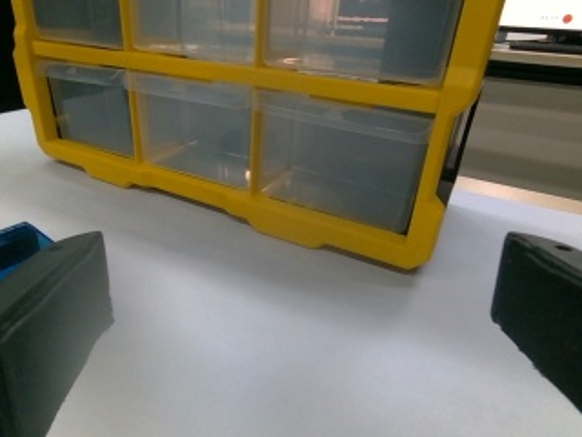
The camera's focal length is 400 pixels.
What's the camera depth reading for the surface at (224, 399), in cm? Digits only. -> 17.9
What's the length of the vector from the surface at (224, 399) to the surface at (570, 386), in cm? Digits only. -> 14.1
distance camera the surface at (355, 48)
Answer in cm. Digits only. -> 23.9
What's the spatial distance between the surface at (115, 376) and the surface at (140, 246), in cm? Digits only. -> 11.4
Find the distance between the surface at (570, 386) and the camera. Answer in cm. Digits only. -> 7.6
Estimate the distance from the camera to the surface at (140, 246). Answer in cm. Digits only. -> 28.1
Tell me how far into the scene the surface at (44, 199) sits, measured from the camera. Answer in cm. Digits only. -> 33.2
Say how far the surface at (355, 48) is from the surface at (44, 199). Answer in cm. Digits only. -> 28.4
